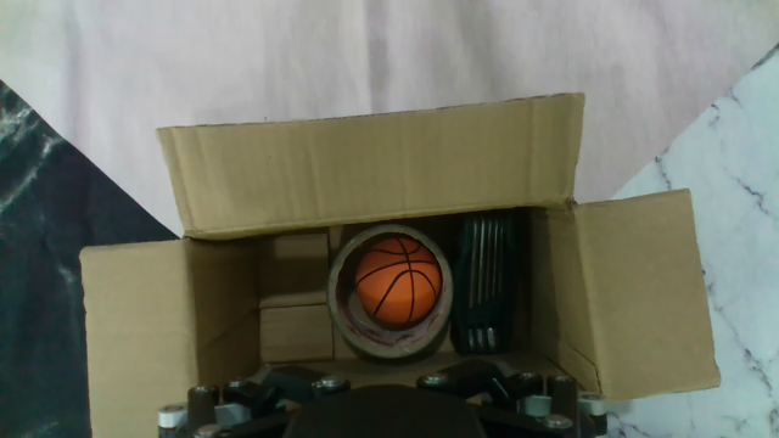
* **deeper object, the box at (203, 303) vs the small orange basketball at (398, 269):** The small orange basketball.
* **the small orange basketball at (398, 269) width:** 5.8 cm.
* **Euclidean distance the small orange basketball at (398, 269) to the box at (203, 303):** 12.6 cm.
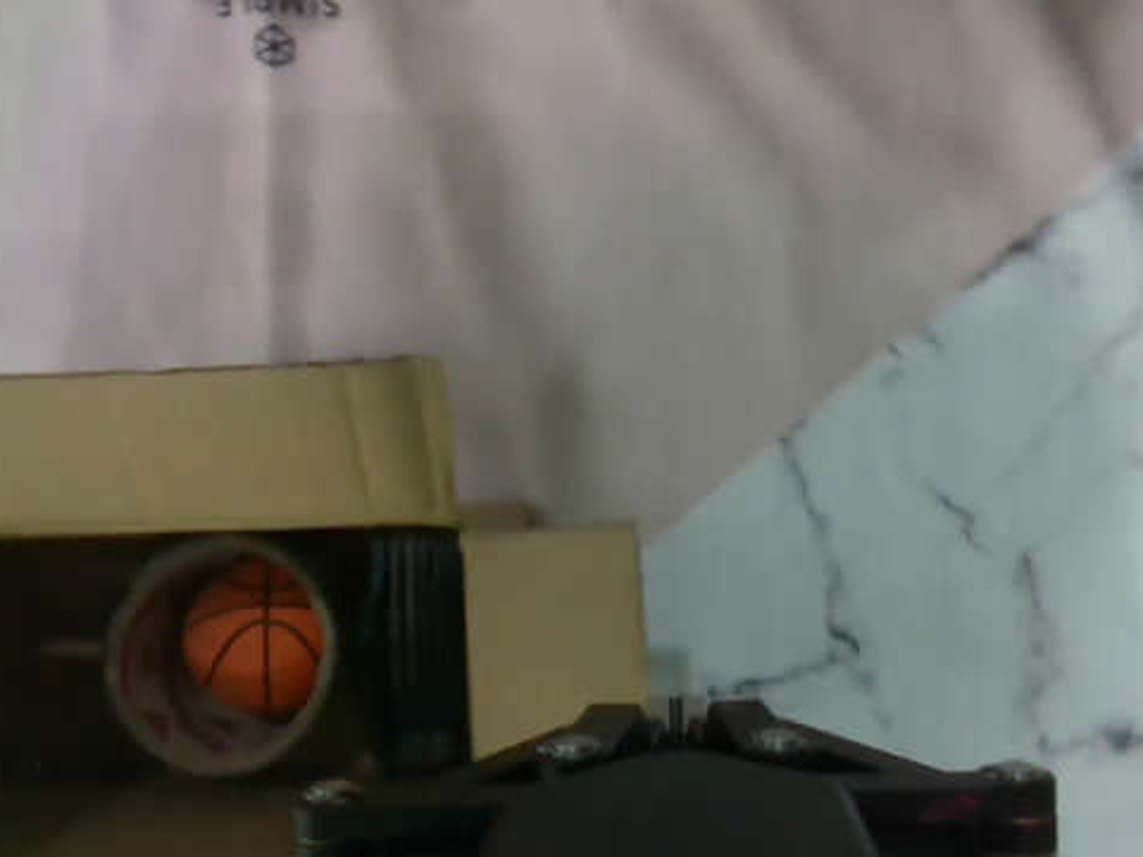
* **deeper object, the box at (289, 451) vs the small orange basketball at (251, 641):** The small orange basketball.
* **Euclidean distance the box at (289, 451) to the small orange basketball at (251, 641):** 12.7 cm.
